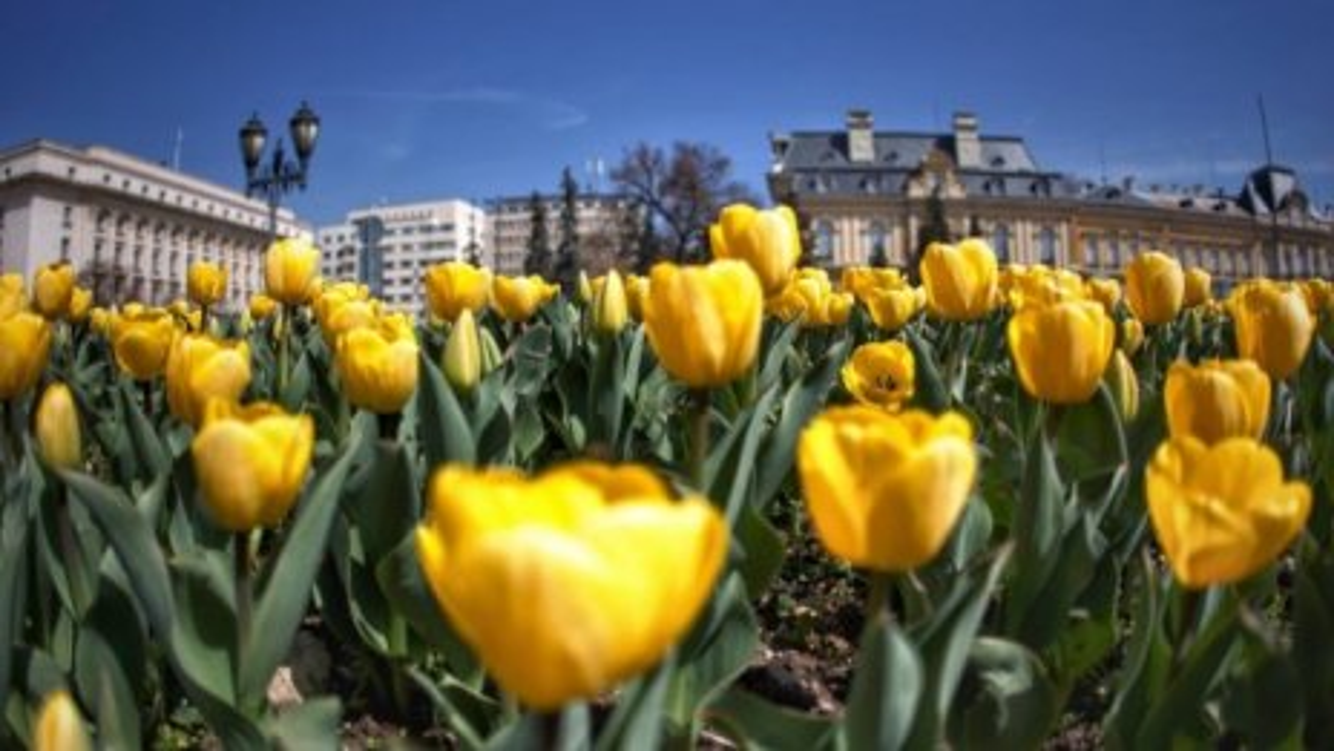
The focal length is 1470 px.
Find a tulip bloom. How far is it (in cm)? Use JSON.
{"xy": [567, 574], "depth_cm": 39.8}
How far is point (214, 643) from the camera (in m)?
0.633
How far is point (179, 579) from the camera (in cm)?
62.2
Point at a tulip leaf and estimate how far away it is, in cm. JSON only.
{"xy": [291, 576], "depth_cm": 61.6}
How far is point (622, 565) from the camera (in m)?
0.402
